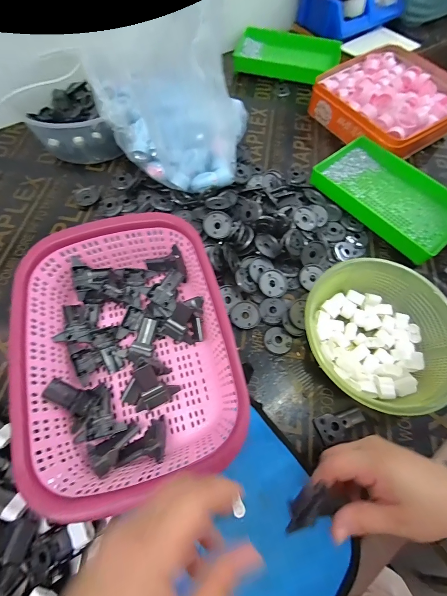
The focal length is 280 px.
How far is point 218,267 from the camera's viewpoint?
16.02 inches

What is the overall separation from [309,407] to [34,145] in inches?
26.97

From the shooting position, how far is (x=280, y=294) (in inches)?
16.24

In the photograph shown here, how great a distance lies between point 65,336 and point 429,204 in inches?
24.44

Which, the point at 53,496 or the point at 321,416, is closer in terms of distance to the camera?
the point at 53,496

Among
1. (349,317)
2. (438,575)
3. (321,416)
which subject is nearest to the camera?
(321,416)

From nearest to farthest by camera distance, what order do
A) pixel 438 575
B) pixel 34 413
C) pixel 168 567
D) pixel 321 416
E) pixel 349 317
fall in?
1. pixel 168 567
2. pixel 34 413
3. pixel 321 416
4. pixel 349 317
5. pixel 438 575

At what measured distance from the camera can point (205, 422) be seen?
1.099 ft

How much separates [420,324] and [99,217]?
1.720 feet

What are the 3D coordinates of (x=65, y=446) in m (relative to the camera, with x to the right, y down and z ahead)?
(-0.171, 0.161, 0.299)

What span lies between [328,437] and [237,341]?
16.3 cm

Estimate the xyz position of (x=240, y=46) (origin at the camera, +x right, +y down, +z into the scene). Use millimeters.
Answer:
(42, -637, 697)

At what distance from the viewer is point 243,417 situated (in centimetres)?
26.5

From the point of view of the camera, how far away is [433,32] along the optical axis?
776 millimetres

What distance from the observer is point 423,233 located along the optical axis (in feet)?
1.525

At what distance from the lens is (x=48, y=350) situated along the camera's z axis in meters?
0.323

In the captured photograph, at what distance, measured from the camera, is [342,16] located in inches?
26.07

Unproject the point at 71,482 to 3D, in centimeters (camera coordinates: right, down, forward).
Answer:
(-14.8, 18.0, 26.9)

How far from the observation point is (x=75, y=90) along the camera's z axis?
54.2cm

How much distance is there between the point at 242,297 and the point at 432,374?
259mm

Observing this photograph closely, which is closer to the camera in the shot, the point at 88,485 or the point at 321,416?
the point at 88,485

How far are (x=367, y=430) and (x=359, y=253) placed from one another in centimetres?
26.5

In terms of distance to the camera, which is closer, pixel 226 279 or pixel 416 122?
pixel 226 279
